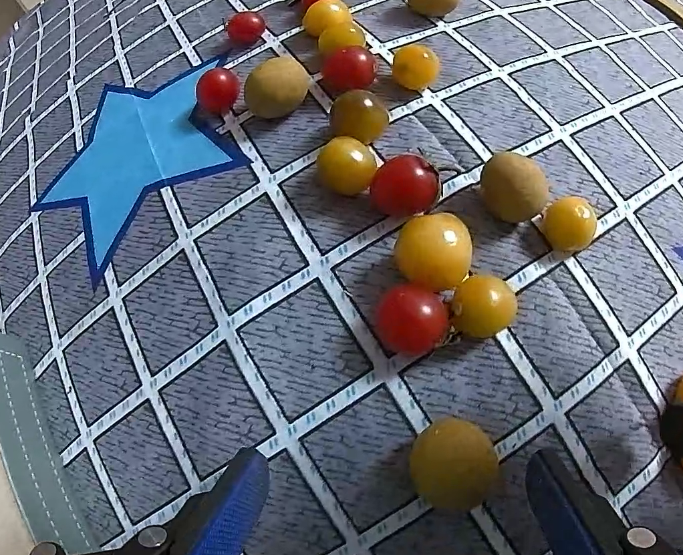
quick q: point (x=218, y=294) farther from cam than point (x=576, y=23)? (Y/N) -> N
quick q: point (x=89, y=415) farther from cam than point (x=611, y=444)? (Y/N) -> Y
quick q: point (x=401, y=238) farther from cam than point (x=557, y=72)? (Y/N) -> N
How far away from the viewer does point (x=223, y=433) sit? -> It's about 0.128 m away.
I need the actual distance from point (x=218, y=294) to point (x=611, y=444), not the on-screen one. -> About 0.149 m.
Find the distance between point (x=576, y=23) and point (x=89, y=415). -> Around 0.312 m.
